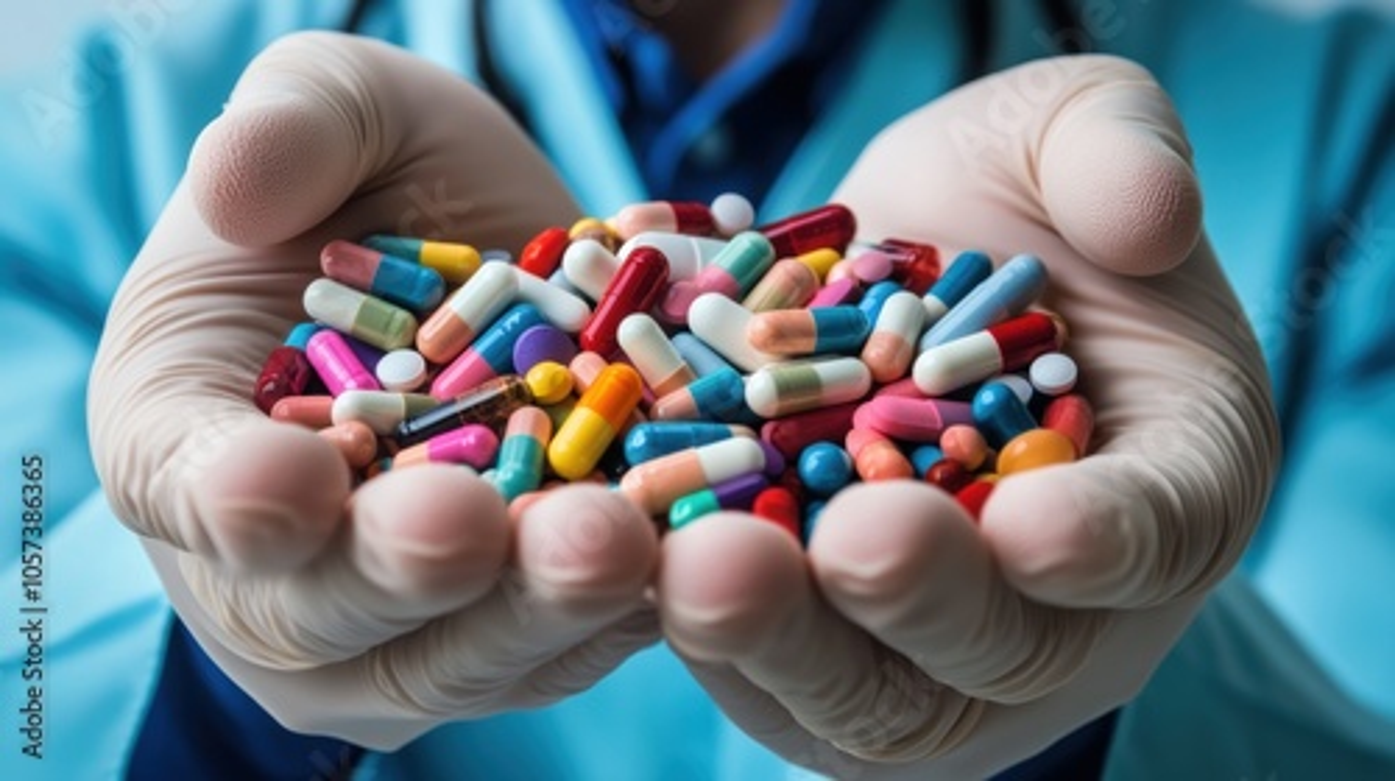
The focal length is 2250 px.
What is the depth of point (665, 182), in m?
0.438
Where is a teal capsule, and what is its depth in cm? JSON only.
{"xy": [673, 439], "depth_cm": 32.4}
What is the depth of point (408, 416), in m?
0.336
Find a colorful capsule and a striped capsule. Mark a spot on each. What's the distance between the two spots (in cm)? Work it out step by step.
Colorful capsule: pixel (986, 352), depth ≈ 34.2 cm
Striped capsule: pixel (690, 472), depth ≈ 31.4 cm
Offset across the image ≈ 4.8 cm
Depth offset = 34.2 - 31.4 = 2.8 cm
Total distance = √(offset across the image² + depth offset²) = √(4.8² + 2.8²) = 5.6 cm
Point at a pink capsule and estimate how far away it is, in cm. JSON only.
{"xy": [910, 416], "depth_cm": 33.2}
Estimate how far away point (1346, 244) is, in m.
0.437
